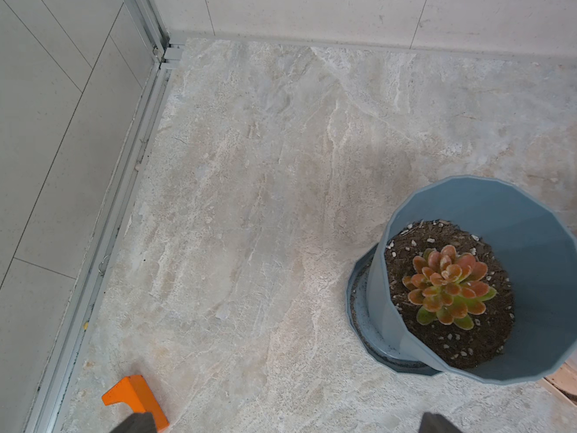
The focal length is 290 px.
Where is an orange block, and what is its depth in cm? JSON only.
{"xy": [131, 391], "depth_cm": 28.0}
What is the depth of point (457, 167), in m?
0.365
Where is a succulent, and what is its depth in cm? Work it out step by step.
Location: (452, 294)
Endpoints: (424, 324), (469, 253)
Apparent size = sqrt((469 - 424)^2 + (324 - 253)^2) = 84 px
Actual size: about 6.4 cm
Depth = focal length * actual size / apparent size = 290 * 6.4 / 84 = 22.1 cm
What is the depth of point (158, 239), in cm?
35.8
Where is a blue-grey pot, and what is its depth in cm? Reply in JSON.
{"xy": [484, 205], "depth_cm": 24.2}
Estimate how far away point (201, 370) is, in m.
0.312
